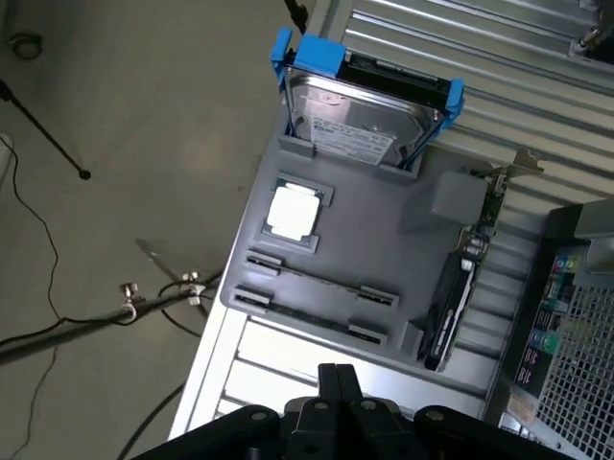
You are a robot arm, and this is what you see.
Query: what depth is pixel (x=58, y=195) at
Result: 125.4 centimeters
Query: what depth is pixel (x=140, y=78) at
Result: 128.0 centimeters
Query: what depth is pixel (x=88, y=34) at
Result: 130.2 centimeters
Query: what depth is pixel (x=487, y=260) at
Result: 36.4 centimeters
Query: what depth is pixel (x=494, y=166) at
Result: 36.7 centimeters
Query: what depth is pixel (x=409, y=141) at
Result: 26.2 centimeters
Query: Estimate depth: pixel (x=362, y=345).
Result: 35.2 centimeters
